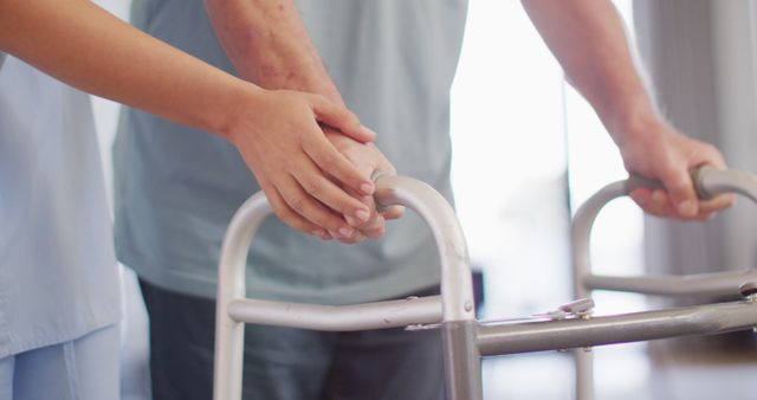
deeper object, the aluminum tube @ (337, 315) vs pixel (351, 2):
Pixel (351, 2)
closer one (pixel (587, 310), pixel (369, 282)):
Pixel (587, 310)
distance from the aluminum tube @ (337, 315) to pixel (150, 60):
1.2 ft
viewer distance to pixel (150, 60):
5.3 ft
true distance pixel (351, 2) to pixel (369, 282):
1.4 ft
